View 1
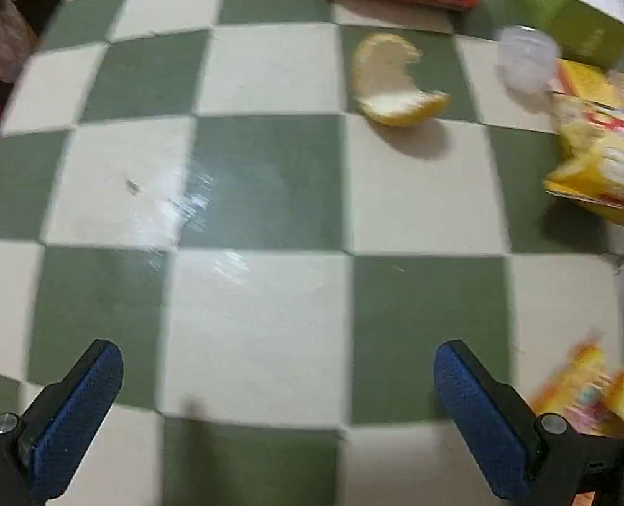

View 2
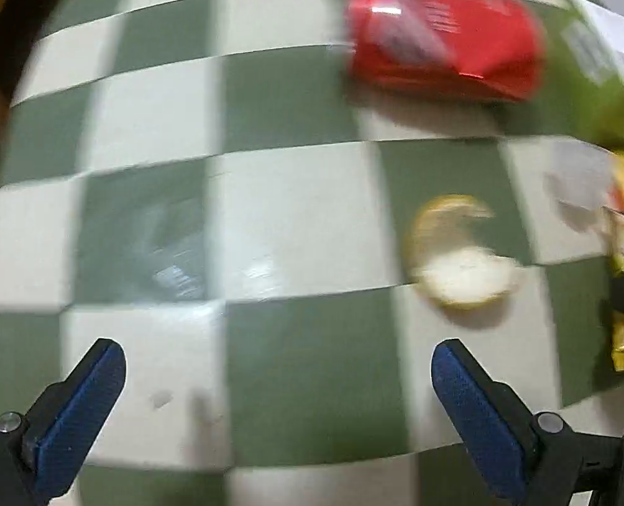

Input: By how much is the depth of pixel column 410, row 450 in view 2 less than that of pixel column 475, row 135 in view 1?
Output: 0.045 meters.
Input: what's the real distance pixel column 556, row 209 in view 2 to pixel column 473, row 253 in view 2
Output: 0.069 meters.
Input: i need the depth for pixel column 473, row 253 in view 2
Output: 0.183 meters.
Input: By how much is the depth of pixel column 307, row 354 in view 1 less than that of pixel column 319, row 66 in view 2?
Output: 0.051 meters.
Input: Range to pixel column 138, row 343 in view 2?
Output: 0.167 meters.
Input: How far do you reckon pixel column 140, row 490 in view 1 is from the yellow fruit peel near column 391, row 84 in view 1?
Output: 0.243 meters.
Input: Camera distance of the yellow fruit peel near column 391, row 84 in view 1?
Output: 0.187 meters.
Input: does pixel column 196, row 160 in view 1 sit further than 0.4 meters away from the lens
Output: No.
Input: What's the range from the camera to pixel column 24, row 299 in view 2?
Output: 0.170 meters.
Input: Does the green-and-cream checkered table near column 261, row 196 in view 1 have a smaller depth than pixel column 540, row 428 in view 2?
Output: No.
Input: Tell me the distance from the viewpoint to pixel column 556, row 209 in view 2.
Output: 0.192 meters.
